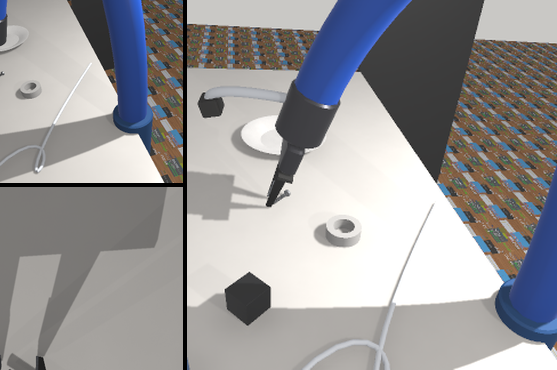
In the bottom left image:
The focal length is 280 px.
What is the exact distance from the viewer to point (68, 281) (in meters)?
0.16

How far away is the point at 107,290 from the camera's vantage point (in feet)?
0.54

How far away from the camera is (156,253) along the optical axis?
169 millimetres

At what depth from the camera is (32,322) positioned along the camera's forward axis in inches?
6.16

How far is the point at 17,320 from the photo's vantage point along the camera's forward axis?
0.15 metres

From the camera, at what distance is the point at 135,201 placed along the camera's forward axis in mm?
162

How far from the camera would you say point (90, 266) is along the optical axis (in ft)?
0.53

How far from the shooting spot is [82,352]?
0.17 metres

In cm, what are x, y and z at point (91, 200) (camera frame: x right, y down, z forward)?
(0.0, -4.2, 15.5)

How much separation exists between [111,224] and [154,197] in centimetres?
2.7

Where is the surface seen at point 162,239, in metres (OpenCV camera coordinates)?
(0.039, -0.022, 0.169)

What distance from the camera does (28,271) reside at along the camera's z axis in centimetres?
15.2

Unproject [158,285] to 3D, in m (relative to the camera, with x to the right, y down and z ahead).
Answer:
(0.038, 0.005, 0.173)
